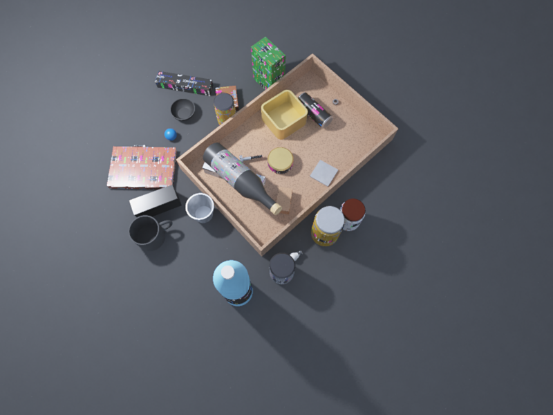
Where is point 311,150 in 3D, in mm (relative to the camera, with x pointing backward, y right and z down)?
(-1436, 118, -192)

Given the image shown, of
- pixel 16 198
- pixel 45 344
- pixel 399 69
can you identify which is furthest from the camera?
pixel 399 69

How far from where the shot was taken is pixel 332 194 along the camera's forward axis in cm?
138.7

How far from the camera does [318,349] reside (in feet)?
4.035

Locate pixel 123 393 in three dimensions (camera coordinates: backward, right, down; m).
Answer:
(-1.189, -0.427, 0.518)

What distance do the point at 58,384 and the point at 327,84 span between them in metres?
1.270

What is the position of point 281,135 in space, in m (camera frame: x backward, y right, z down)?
(-1.420, 0.017, -0.241)

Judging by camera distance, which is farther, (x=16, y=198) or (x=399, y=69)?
(x=399, y=69)

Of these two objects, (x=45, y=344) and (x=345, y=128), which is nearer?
(x=45, y=344)

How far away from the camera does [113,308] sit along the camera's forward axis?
1265mm

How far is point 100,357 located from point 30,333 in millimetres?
224

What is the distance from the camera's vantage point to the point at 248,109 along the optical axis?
1426 mm

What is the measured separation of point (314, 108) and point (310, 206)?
14.08 inches

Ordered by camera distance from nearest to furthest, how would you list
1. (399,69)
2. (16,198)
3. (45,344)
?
(45,344) < (16,198) < (399,69)

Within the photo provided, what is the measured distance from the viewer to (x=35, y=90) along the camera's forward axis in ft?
4.961

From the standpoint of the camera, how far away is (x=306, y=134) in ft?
4.777

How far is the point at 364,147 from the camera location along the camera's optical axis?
144.1 cm

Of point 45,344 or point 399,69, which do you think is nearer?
point 45,344

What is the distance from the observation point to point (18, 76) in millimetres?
1531

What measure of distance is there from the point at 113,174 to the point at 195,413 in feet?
2.527

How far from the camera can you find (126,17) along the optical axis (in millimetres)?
1620

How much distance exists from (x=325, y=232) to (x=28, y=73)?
3.989 ft

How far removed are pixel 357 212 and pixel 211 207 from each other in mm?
448
